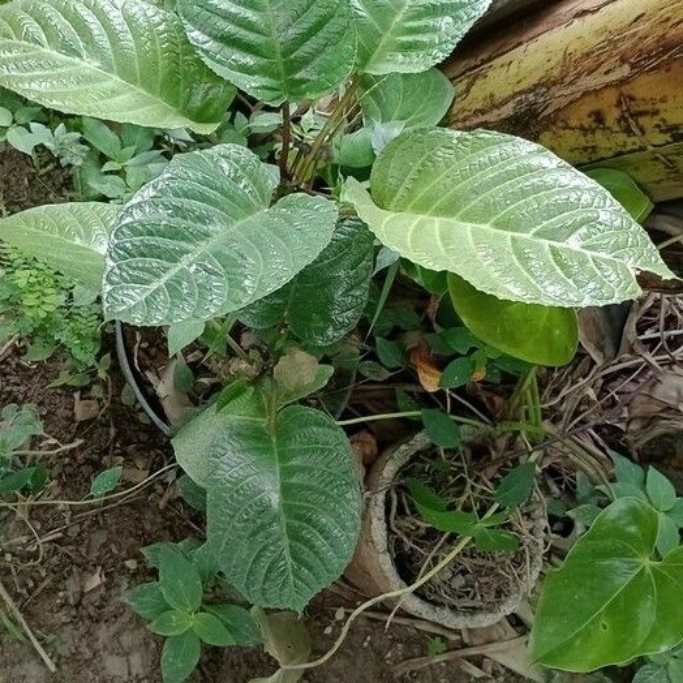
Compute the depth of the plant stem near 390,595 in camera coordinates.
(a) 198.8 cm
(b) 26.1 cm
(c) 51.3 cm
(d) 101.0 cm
(d) 101.0 cm
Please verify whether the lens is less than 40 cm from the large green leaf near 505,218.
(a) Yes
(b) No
(b) No
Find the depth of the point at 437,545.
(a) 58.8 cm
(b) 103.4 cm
(b) 103.4 cm
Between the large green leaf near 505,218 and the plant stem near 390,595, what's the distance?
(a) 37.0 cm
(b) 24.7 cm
(a) 37.0 cm
